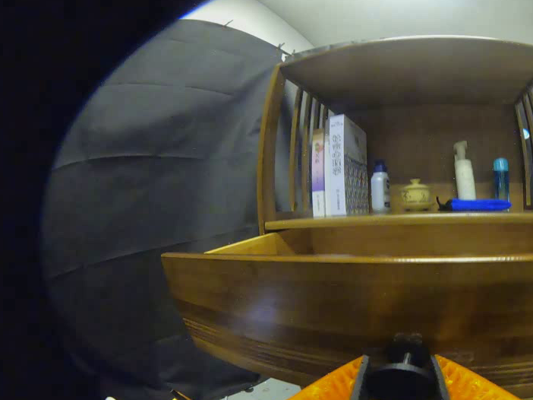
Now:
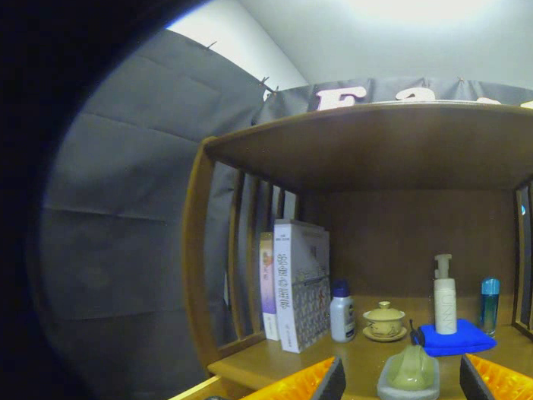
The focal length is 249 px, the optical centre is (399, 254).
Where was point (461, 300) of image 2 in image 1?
[478, 181]
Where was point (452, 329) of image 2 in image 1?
[473, 197]
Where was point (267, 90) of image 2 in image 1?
[284, 54]
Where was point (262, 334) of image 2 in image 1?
[309, 212]
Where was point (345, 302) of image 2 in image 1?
[383, 176]
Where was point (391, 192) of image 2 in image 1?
[414, 107]
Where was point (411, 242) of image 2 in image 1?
[434, 143]
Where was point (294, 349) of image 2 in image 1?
[342, 211]
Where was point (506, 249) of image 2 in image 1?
[512, 148]
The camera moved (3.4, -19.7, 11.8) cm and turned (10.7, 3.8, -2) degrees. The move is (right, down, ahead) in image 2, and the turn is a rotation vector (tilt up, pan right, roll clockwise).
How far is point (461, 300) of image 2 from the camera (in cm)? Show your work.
In image 1: (478, 181)
Lens distortion: too large to triangulate
Depth ≈ 55.0 cm
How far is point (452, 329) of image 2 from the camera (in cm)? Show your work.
In image 1: (473, 197)
Lens distortion: too large to triangulate
Depth ≈ 46.0 cm
